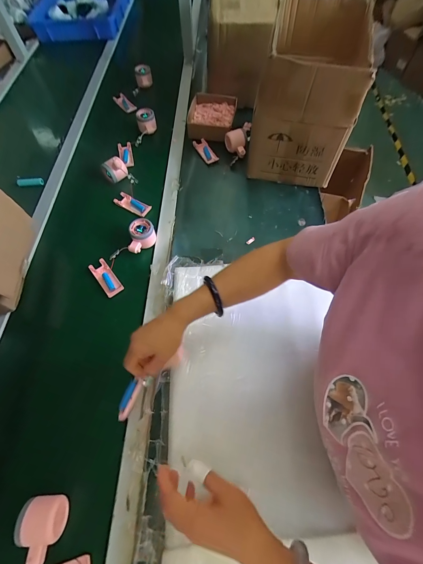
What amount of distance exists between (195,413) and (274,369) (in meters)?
0.17

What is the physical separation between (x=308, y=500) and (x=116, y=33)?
1.64m

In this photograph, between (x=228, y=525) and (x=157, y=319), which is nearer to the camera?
(x=228, y=525)

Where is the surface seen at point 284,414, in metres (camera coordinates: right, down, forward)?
(0.138, 0.252, 0.508)

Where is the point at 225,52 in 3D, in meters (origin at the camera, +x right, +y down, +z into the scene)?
(0.042, -0.676, 0.789)

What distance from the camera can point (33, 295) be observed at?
66.6 cm

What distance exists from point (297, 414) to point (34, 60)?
66.66 inches

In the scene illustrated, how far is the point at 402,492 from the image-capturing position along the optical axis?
8.84 inches

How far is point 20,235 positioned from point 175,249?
1.159ft

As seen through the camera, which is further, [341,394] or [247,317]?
[247,317]

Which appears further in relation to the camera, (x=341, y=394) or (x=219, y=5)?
(x=219, y=5)

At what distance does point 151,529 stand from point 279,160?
0.82 m

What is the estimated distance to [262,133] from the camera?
2.174 feet

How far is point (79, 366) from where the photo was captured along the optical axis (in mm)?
675

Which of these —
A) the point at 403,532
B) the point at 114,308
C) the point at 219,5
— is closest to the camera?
the point at 403,532

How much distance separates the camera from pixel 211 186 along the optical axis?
76.1 centimetres

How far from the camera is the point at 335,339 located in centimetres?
30.0

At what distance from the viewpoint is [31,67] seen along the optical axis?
107.5cm

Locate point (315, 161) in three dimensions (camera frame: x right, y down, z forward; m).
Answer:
(0.265, -0.307, 0.685)

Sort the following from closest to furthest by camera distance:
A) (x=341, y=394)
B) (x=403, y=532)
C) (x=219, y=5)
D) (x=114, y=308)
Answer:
(x=403, y=532)
(x=341, y=394)
(x=114, y=308)
(x=219, y=5)

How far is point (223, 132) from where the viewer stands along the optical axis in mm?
818

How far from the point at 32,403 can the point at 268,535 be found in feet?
1.91

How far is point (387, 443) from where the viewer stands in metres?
0.23
